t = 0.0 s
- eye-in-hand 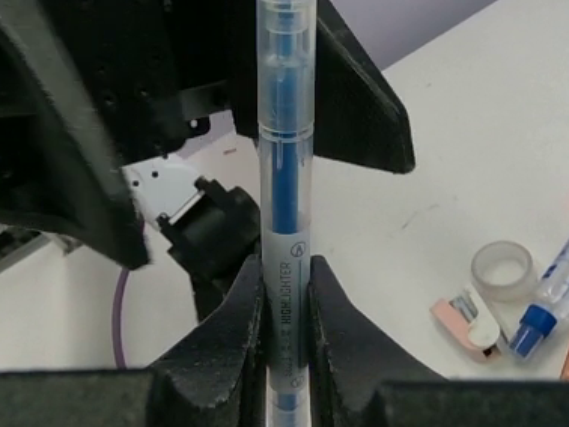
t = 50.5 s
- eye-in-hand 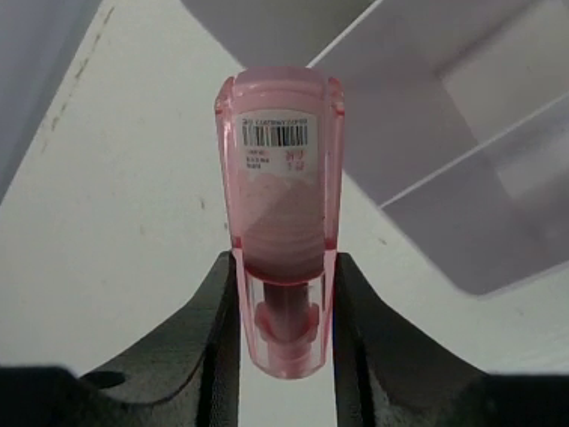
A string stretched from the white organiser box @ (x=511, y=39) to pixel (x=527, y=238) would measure 3.5 inches.
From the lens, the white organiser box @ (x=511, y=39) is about 10.0 inches away.
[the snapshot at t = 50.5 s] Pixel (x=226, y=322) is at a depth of 4.1 inches.
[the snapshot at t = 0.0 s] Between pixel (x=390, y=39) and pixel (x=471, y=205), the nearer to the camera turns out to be pixel (x=471, y=205).
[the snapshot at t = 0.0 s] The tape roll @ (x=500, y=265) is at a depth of 20.1 inches.
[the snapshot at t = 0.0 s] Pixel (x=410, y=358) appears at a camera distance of 3.3 inches.
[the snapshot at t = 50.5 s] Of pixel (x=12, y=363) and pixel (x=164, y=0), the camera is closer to pixel (x=164, y=0).
